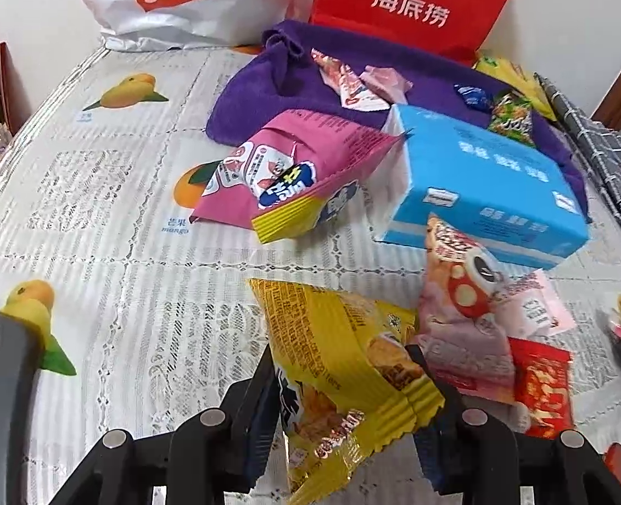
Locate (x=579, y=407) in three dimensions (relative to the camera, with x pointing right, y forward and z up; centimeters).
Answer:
(17.9, 15.5, -10.4)

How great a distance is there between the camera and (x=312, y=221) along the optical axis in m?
0.177

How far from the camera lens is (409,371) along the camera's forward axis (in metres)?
0.078

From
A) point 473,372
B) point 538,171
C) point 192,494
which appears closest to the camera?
point 192,494

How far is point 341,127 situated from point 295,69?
0.191 metres

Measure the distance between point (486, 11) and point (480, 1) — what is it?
16mm

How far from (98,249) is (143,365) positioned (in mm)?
79

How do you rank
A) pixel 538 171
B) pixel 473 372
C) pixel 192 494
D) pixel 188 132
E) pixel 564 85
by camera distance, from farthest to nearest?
pixel 564 85
pixel 188 132
pixel 538 171
pixel 473 372
pixel 192 494

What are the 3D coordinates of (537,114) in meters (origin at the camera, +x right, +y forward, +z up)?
(0.309, 0.361, 0.198)

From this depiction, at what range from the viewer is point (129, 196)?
0.197m

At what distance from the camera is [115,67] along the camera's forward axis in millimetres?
295

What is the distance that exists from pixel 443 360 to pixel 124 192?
8.37 inches

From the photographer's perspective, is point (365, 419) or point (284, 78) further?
point (284, 78)

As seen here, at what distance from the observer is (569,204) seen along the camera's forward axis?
18.8 centimetres

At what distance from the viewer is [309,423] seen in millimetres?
81

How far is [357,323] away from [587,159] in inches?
19.62

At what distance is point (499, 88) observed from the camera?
1.220 feet

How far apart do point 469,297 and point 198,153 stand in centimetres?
19.9

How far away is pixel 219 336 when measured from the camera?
0.519ft

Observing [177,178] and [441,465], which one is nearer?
[441,465]

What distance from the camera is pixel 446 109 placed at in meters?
0.335

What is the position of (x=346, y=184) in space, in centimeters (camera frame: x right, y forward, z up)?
(1.9, 17.4, 3.6)

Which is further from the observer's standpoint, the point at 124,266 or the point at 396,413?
the point at 124,266
